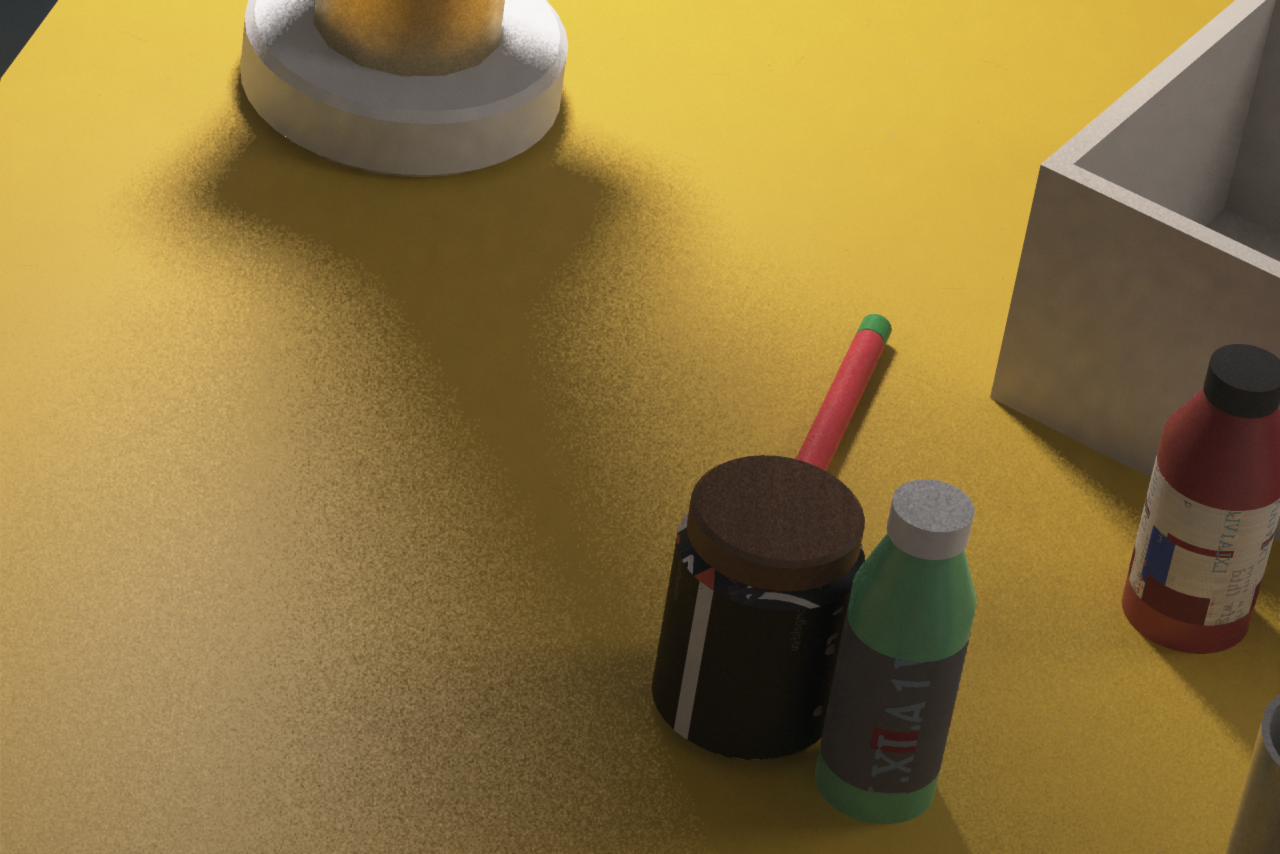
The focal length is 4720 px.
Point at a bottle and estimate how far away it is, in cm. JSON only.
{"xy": [900, 660], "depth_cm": 171.3}
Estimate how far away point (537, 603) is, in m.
1.838
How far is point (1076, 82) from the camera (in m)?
2.178
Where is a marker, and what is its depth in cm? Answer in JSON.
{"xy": [845, 391], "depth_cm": 194.8}
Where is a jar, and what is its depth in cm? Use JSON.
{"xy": [757, 607], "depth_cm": 172.8}
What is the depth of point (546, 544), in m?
1.867
